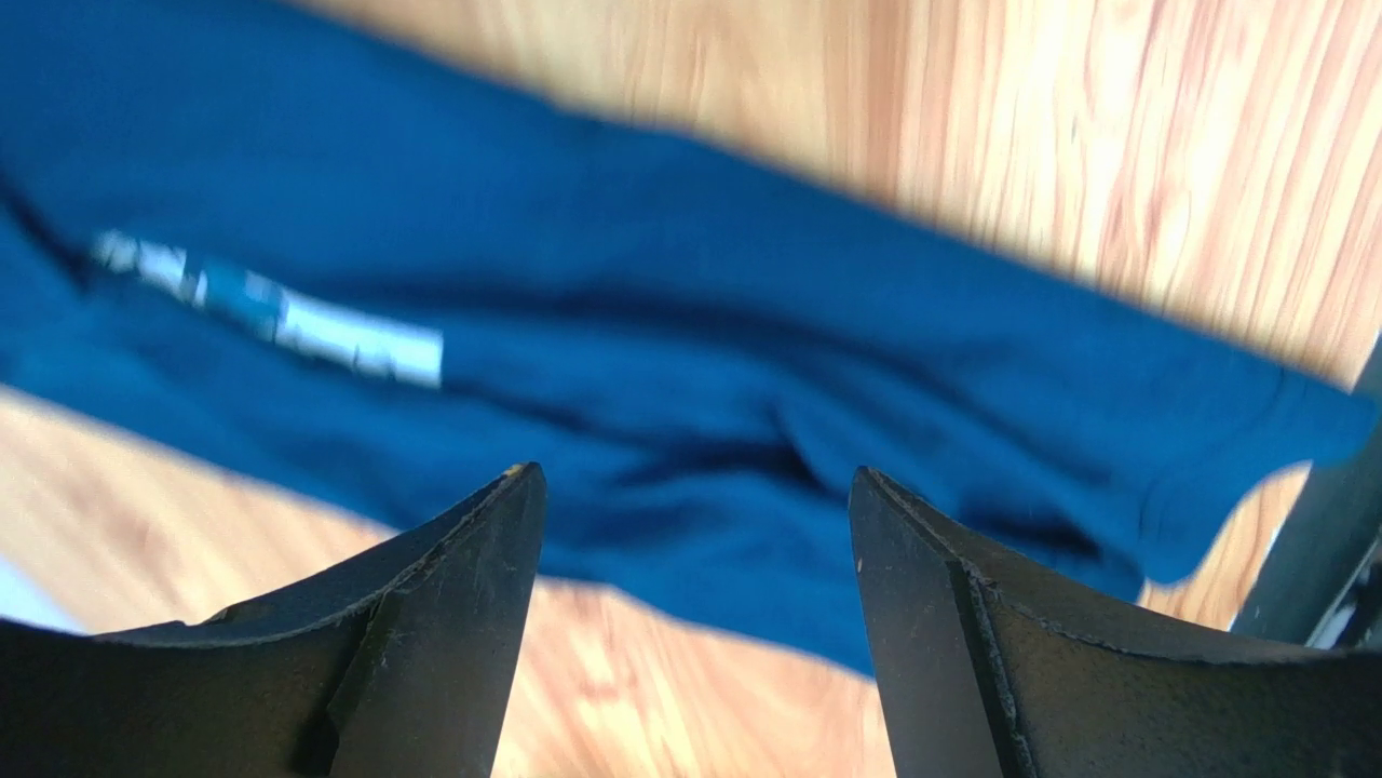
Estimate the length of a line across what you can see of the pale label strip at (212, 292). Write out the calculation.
Real span ≈ 14.4 cm
Endpoints: (90, 253), (441, 366)
Apparent span = √((441 - 90)² + (366 - 253)²) = 369 px
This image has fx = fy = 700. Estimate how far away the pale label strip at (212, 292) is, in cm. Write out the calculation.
Distance = focal length · real span / apparent span = 700 · 14.4 / 369 = 27.3 cm
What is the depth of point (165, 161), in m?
0.231
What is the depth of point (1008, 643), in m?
0.073
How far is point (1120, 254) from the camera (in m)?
0.182
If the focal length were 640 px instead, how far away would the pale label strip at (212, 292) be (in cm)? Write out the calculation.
Distance = focal length · real span / apparent span = 640 · 14.4 / 369 = 25.0 cm
